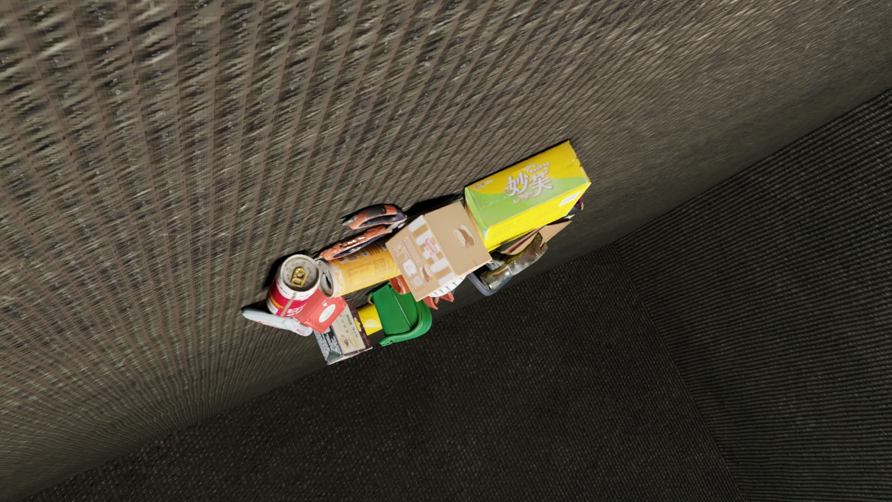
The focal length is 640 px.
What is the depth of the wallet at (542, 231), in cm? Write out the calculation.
Edges: (499, 251), (569, 223)
True span ≈ 13.9 cm
Span in the image = √((569 − 499)² + (251 − 223)²) = 75 px
Depth = focal length × true span / span in the image = 640 × 13.9 / 75 = 118.6 cm
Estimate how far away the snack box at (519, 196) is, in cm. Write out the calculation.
Edges: (473, 220), (583, 168)
True span ≈ 17.9 cm
Span in the image = √((583 − 473)² + (220 − 168)²) = 122 px
Depth = focal length × true span / span in the image = 640 × 17.9 / 122 = 93.9 cm
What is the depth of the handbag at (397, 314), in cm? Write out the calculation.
Edges: (388, 283), (402, 341)
True span ≈ 12.6 cm
Span in the image = √((402 − 388)² + (341 − 283)²) = 60 px
Depth = focal length × true span / span in the image = 640 × 12.6 / 60 = 134.4 cm
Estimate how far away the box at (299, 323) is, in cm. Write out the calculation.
Edges: (252, 320), (343, 298)
True span ≈ 15.4 cm
Span in the image = √((343 − 252)² + (320 − 298)²) = 94 px
Depth = focal length × true span / span in the image = 640 × 15.4 / 94 = 104.9 cm
